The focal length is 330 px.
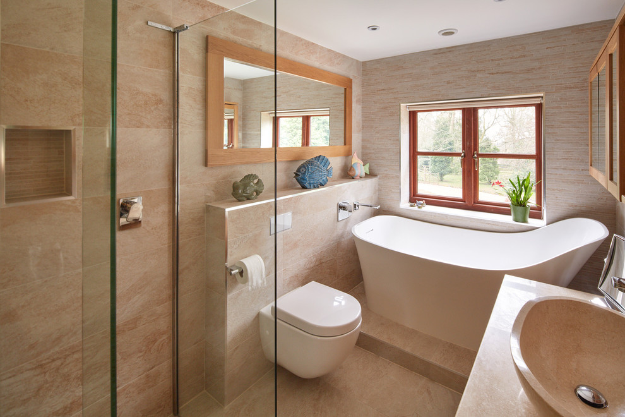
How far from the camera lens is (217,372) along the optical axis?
5.16ft

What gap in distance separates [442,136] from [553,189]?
116 cm

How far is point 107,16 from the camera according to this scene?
31.7 inches

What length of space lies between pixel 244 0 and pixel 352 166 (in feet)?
6.08

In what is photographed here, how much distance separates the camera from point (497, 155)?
325 cm

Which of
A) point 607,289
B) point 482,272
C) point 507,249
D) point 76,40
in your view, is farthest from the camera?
point 507,249

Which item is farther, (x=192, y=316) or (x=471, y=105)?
(x=471, y=105)

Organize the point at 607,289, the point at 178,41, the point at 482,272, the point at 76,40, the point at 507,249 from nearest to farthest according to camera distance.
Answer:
the point at 76,40, the point at 607,289, the point at 178,41, the point at 482,272, the point at 507,249

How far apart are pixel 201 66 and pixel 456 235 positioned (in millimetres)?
2747

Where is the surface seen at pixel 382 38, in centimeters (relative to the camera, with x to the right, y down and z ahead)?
(61, -150, 289)

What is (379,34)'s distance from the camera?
2.79 meters

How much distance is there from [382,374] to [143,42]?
250 cm

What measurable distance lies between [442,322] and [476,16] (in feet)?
7.61

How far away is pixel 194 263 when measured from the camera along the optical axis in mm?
1666

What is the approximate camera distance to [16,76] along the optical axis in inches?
24.1

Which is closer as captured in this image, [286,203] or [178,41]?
[178,41]

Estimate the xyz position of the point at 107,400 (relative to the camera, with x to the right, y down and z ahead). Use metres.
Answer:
(-0.50, 0.47, 0.80)

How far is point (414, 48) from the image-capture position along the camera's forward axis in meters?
3.22

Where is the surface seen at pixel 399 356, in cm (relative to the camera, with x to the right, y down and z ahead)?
(65, 110, 244)

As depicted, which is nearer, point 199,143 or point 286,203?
point 199,143

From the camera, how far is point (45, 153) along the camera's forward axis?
711mm

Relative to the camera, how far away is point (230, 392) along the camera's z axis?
1514 millimetres

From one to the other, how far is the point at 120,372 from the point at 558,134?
11.5 feet
